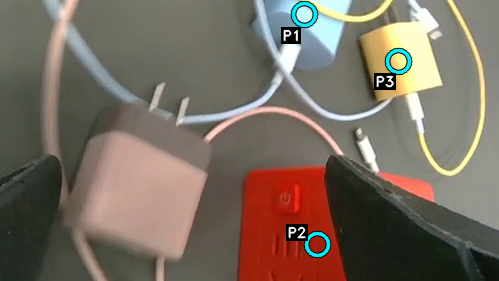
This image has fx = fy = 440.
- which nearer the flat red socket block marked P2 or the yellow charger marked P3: The flat red socket block.
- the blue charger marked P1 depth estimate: 8 inches.
